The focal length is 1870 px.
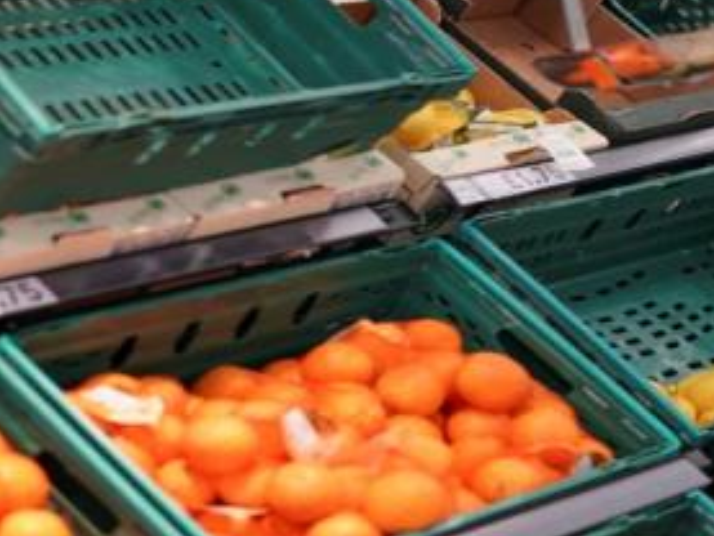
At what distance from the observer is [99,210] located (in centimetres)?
256

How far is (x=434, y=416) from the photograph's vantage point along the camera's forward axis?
9.22 ft

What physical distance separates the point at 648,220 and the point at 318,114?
1055mm

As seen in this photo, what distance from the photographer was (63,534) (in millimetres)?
2252

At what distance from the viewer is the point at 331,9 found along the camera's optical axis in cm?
287

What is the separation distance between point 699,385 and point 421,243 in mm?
567

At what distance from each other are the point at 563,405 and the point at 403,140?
0.57m

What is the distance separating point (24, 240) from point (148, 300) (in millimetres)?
246

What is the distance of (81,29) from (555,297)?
2.96 feet

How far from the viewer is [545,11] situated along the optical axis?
3.88 m

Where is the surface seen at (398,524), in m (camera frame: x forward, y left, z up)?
(2.44, -0.05, -0.33)

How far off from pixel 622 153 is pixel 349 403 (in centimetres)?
84

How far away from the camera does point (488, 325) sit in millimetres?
2964

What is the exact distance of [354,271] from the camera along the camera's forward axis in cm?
291

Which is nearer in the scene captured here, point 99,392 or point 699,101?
point 99,392

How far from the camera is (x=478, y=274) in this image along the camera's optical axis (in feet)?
9.66

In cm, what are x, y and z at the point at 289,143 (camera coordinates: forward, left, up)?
(268, 9, 18)

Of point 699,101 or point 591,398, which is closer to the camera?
point 591,398

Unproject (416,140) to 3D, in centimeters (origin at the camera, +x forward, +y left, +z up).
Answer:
(312, -10, 21)

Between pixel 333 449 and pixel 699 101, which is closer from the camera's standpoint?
pixel 333 449

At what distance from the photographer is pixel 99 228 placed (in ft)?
8.29
